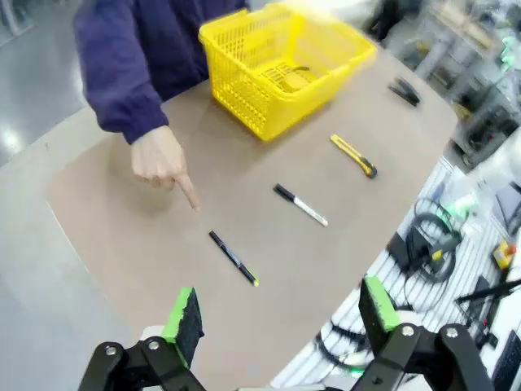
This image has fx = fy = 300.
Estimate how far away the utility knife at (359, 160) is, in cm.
73.7
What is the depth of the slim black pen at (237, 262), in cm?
55.0
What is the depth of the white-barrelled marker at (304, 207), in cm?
62.8
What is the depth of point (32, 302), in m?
1.099
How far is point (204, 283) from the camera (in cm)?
50.5
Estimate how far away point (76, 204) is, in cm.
51.3
